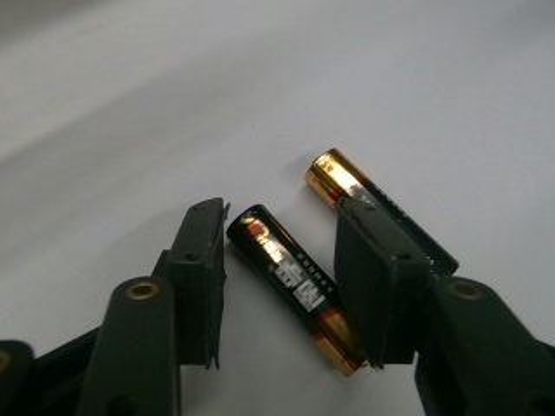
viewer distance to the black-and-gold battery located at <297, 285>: 10 cm
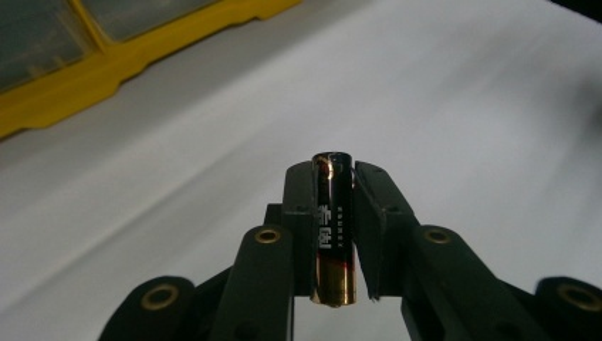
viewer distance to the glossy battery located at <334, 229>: 9 cm
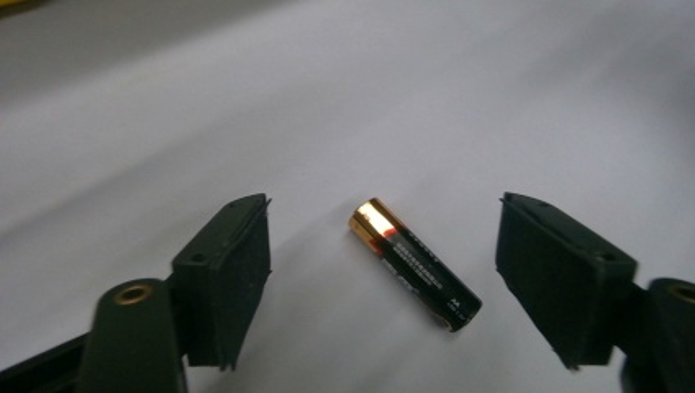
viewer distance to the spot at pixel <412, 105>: 16 cm
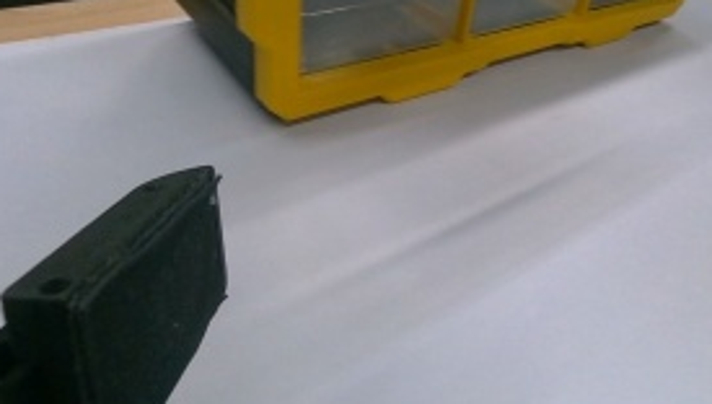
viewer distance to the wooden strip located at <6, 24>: 40 cm
